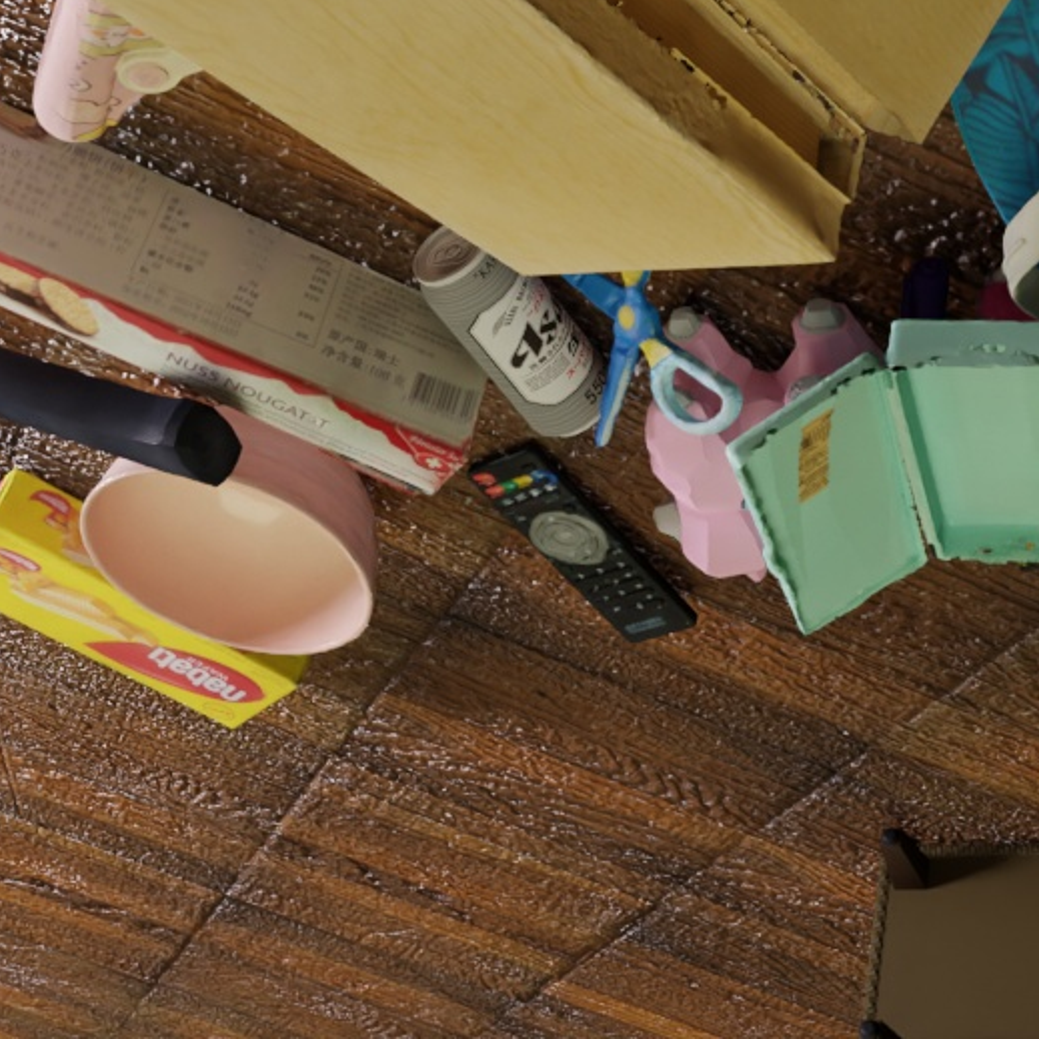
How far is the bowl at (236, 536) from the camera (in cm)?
91.4
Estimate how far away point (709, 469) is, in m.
0.770
